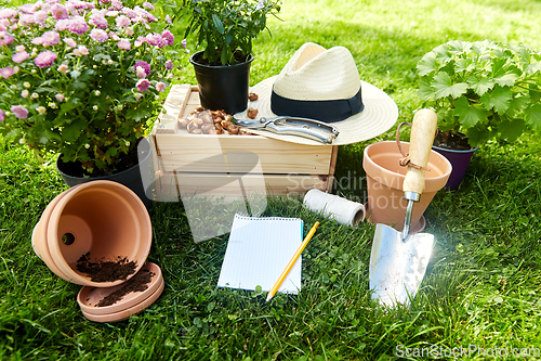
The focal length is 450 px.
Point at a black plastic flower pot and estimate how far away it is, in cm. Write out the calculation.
Pixel: (118, 177)
Opposite edges: (56, 169), (149, 178)
Size in the image = sqrt((149 - 56)**2 + (178 - 169)**2) = 93 px
Actual size ~ 16.1 cm
Depth = focal length * actual size / size in the image = 450 * 16.1 / 93 = 77.9 cm
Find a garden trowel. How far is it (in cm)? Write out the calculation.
Pixel: (405, 246)
Opposite edges: (390, 305), (429, 110)
Size in the image = sqrt((429 - 390)**2 + (305 - 110)**2) = 199 px
Actual size ~ 31.8 cm
Depth = focal length * actual size / size in the image = 450 * 31.8 / 199 = 71.9 cm
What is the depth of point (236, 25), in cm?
81.3
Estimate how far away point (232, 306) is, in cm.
67.3
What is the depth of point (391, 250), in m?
0.737
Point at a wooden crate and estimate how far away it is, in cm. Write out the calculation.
Pixel: (233, 158)
Opposite edges: (150, 141), (332, 178)
Size in the image = sqrt((332 - 150)**2 + (178 - 141)**2) = 186 px
Actual size ~ 35.8 cm
Depth = focal length * actual size / size in the image = 450 * 35.8 / 186 = 86.6 cm
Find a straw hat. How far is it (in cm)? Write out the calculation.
Pixel: (324, 97)
Opposite edges: (250, 88), (397, 110)
Size in the image = sqrt((397 - 250)**2 + (110 - 88)**2) = 149 px
Actual size ~ 28.4 cm
Depth = focal length * actual size / size in the image = 450 * 28.4 / 149 = 85.8 cm
